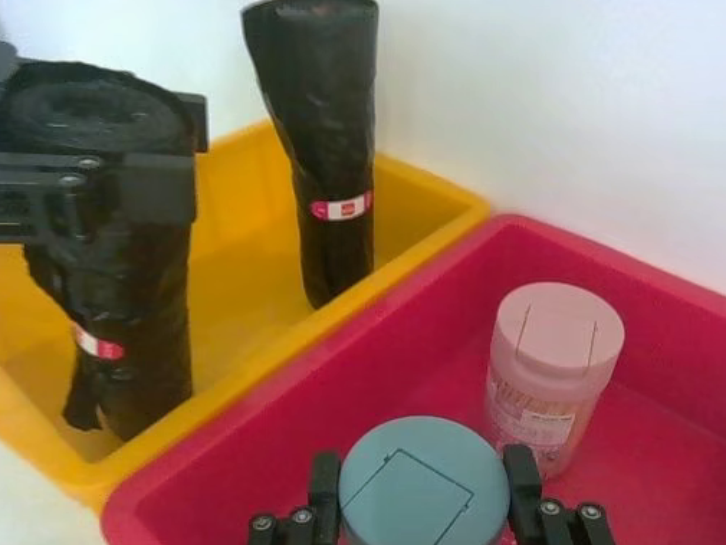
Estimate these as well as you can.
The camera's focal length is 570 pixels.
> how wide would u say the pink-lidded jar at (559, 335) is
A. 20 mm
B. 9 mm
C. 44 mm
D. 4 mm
C. 44 mm
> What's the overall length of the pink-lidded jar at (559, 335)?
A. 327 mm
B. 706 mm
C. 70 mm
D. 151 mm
C. 70 mm
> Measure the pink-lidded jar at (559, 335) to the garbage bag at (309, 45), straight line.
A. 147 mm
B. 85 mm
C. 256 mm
A. 147 mm
